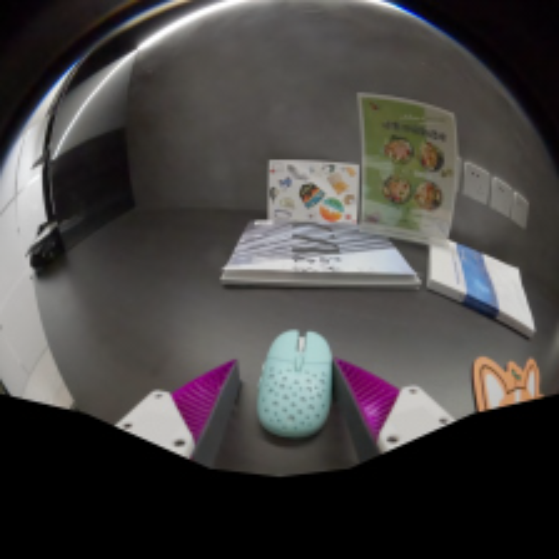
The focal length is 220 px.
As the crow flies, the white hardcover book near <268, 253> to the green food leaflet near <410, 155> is 34.2 centimeters.
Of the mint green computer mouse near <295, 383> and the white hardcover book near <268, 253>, the white hardcover book is less tall.
